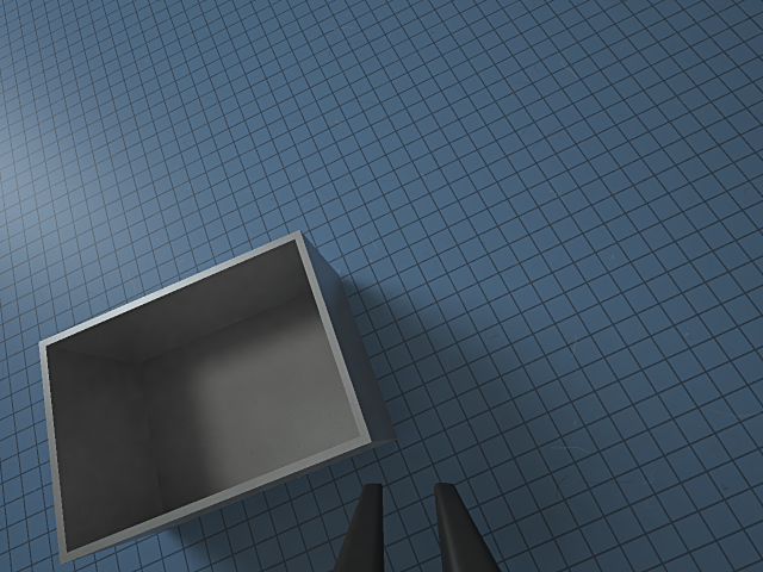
The bin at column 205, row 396, relative to the gripper: left side or right side? left
would 10 centimetres of forward travel leave the gripper short of the bin no
What three-part shift, in the hand's frame, reaches the spot at column 421, row 235? [centimetres] Digits only. Count right and down and forward as positive. [1.4, -2.2, 12.3]
what sideways move puts the gripper in line with the spot at column 198, row 113? [centimetres] Digits only. Count right as positive. -11.3
How far does the spot at column 754, row 422 sit to either side of the jaws? [centimetres] Digits only. Use signs: + is right. 13.5
As viewed from the wrist camera, by how much is the spot at column 198, row 113 above or below the gripper's line? [centimetres] Digits only. Positive means down. -6.5
